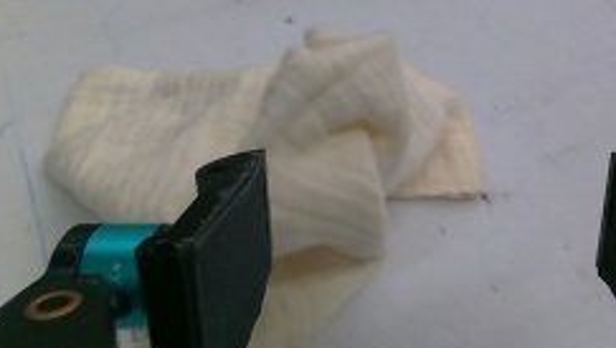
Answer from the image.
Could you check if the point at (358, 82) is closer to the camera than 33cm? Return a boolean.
True

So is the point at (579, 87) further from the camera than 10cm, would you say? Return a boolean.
True

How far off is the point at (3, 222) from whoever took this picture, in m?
Close to 0.235m.

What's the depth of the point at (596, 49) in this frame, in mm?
Around 299mm.

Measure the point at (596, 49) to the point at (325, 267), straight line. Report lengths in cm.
It comes to 21.5cm.

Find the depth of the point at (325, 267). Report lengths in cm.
About 20.5cm from the camera.

